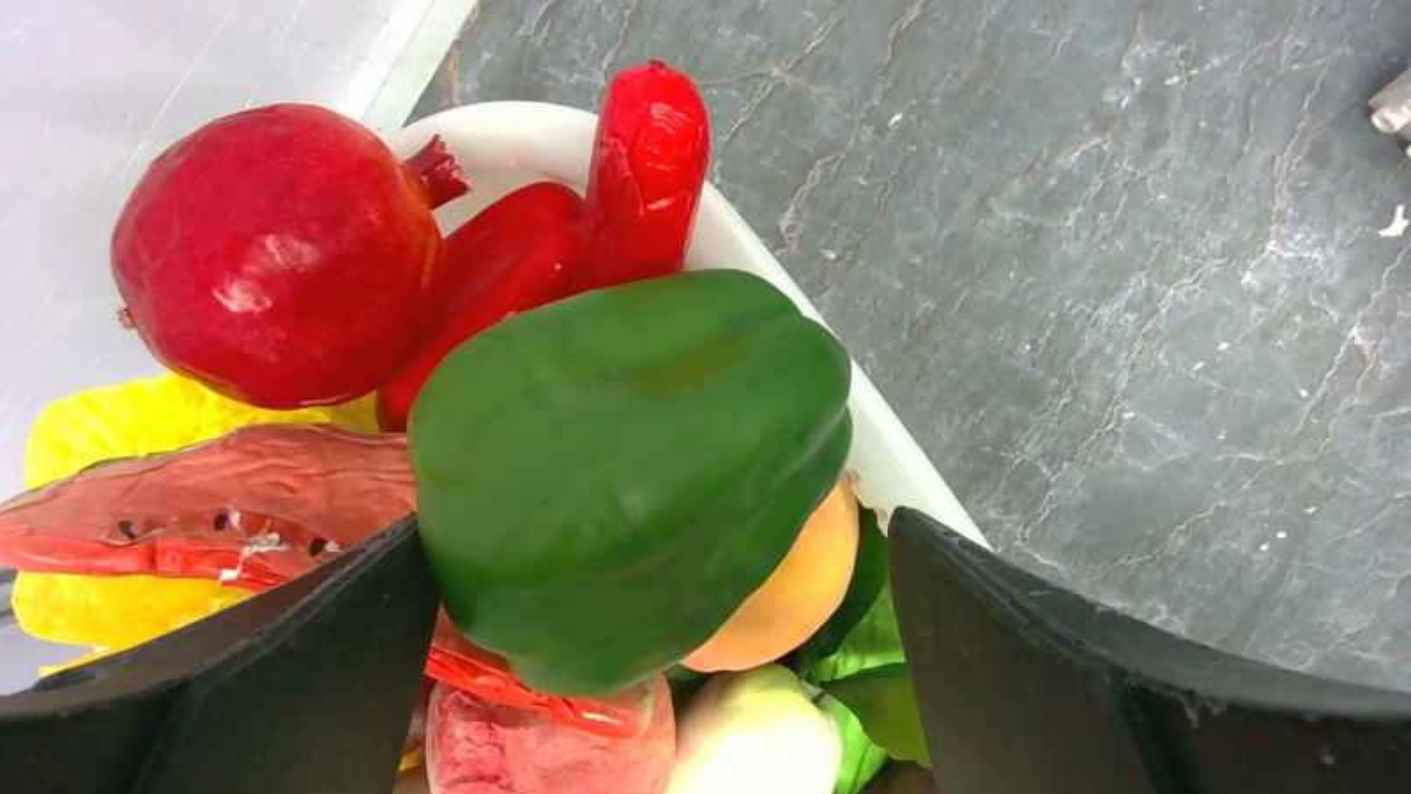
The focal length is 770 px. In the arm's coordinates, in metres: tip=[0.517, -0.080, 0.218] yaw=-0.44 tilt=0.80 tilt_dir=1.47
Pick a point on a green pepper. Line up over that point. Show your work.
Green pepper: at (632, 432)
Where the gripper would land: (663, 521)
Error right in the image ≈ 0.001 m
Error up in the image ≈ 0.021 m
Image right, in the arm's axes = (cos(yaw), sin(yaw)) = (cos(-0.44), sin(-0.44)) = (0.905, -0.426)
Image up, in the arm's axes = (-sin(yaw), cos(yaw)) = (0.426, 0.905)
Move = error right · image right + error up · image up = 0.001 · (0.905, -0.426) + 0.021 · (0.426, 0.905) = (0.010, 0.019) m
New position = tip + move = (0.517, -0.080) + (0.010, 0.019) = (0.527, -0.061) m
Distance to move = √(0.010² + 0.019²) = 0.021 m
Already lined up (within 0.02 m)? 0.021 ≥ 0.02, so no
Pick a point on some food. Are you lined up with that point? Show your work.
Food: at (543, 786)
Where the gripper would land: (663, 521)
Error right in the image ≈ -0.039 m
Error up in the image ≈ -0.075 m
Image right, in the arm's axes = (cos(yaw), sin(yaw)) = (cos(-0.44), sin(-0.44)) = (0.905, -0.426)
Image up, in the arm's axes = (-sin(yaw), cos(yaw)) = (0.426, 0.905)
Move = error right · image right + error up · image up = -0.039 · (0.905, -0.426) + (-0.075) · (0.426, 0.905) = (-0.067, -0.051) m
New position = tip + move = (0.517, -0.080) + (-0.067, -0.051) = (0.450, -0.131) m
Distance to move = √((-0.067)² + (-0.051)²) = 0.084 m
Lined up (within 0.02 m)? 0.084 ≥ 0.02, so no
